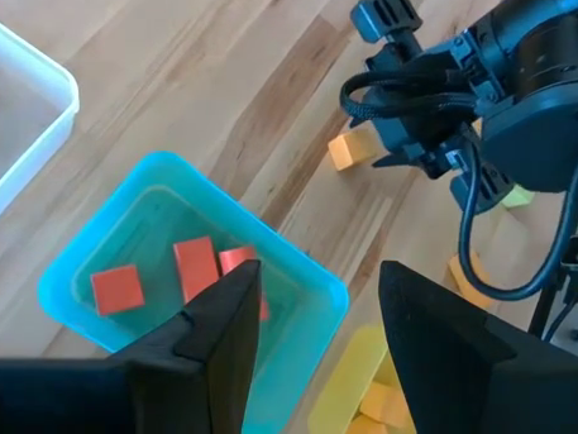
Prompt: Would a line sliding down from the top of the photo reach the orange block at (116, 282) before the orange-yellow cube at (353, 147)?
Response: No

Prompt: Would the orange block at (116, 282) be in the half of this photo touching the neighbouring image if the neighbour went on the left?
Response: Yes

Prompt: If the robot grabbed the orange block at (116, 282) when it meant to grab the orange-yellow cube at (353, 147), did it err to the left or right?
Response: Left

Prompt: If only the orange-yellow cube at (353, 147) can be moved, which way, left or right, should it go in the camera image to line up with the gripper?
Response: Left

